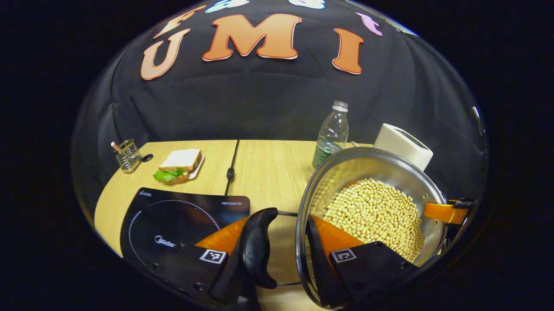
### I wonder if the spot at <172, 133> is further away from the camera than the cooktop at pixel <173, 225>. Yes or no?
yes

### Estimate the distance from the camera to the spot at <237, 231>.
10.5cm

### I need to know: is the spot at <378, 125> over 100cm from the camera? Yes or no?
no

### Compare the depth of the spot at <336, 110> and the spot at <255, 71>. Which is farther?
the spot at <255, 71>

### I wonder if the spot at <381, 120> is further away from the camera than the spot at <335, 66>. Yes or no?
yes

